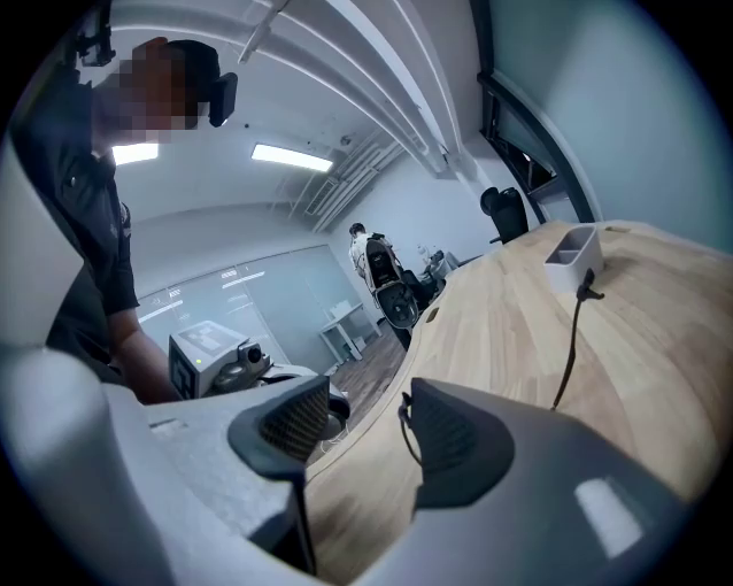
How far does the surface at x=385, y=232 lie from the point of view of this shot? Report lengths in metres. 3.53
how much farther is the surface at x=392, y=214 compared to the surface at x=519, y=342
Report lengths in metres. 3.09
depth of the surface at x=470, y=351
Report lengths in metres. 0.31
